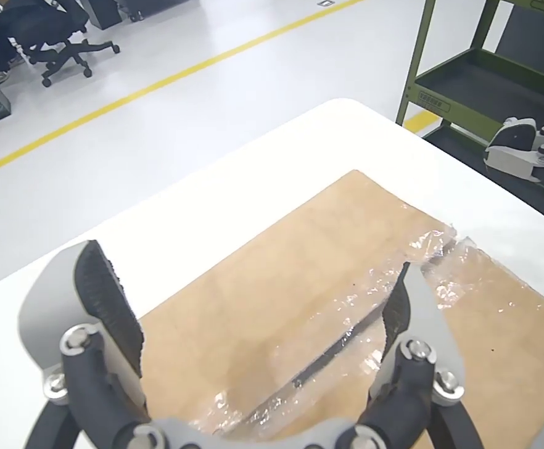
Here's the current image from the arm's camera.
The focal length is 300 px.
(1) What is the depth separation between point (450, 374) and point (158, 309), the farther of the two (centimeters)? Number only.
Solution: 16.4
(2) Find the depth of point (515, 204). Give it in centimeters. Number only.
Solution: 47.5
(3) Is point (467, 427) farther from the camera than point (520, 172), or is it the other way around?
Solution: point (520, 172)
